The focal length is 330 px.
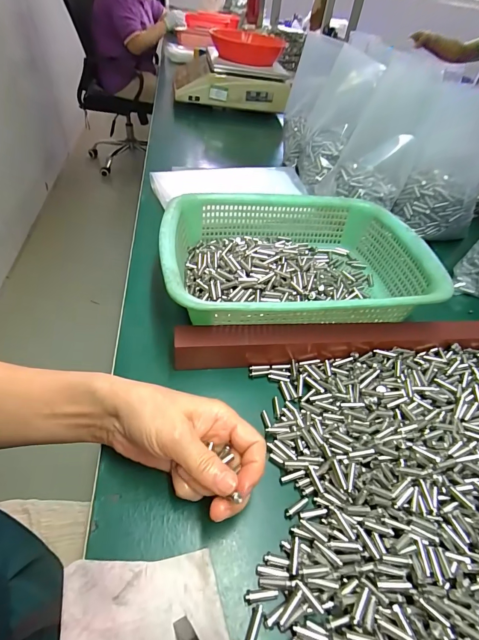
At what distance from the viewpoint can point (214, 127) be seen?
982 millimetres

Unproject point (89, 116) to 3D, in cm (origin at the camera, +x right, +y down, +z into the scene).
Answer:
(-103.6, -140.3, 226.4)

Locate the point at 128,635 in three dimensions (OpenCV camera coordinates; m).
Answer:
(-0.064, 0.181, 0.188)

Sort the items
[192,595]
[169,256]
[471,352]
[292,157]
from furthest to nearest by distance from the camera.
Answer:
1. [292,157]
2. [471,352]
3. [169,256]
4. [192,595]

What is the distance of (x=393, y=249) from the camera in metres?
0.43

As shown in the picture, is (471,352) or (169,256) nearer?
(169,256)

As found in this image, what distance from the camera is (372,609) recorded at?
0.661 feet

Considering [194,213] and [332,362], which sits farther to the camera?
[194,213]

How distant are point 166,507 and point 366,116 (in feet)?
1.86

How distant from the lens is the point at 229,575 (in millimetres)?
216

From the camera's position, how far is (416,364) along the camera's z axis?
0.34 m

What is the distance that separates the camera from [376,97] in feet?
1.54

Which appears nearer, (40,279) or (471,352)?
(471,352)

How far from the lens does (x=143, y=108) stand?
7.164ft

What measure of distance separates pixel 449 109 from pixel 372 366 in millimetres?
420

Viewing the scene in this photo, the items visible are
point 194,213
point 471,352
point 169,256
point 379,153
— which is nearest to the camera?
point 169,256

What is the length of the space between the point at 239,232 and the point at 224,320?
0.20 metres

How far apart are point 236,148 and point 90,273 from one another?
1371mm

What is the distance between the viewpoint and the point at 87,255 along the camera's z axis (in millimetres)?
1989

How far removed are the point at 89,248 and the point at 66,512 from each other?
1.85 metres

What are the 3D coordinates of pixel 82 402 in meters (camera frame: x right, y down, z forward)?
(-0.114, 0.060, 0.239)

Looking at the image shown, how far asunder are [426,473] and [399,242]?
0.28m

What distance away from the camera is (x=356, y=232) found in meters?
0.47
